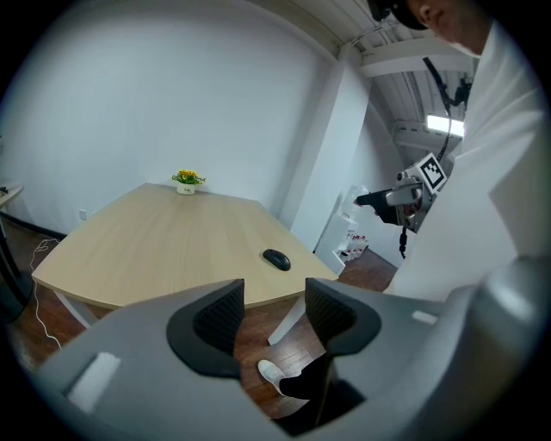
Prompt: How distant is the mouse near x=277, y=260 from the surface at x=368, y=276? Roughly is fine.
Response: 284 centimeters

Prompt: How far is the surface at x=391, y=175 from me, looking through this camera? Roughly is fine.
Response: 271 centimeters

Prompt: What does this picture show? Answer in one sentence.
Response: It is a wide-angle view from a gripper facing a nearly empty wooden table in a room, with a person in white standing to the right.

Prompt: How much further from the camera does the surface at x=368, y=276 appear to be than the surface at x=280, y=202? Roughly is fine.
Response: 82 centimeters

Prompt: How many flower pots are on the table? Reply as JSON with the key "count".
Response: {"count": 1}

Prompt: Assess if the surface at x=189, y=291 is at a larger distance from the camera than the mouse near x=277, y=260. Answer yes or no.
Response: no

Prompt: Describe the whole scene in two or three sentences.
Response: A light wooden table stands by a pale wall, with a small pot of yellow flowers near its far edge and a black computer mouse near its right side. A person in a white top stands on the right beside a device bearing a black-and-white square marker. The dark jaws of a gripper are in the foreground, above a reddish-brown floor.

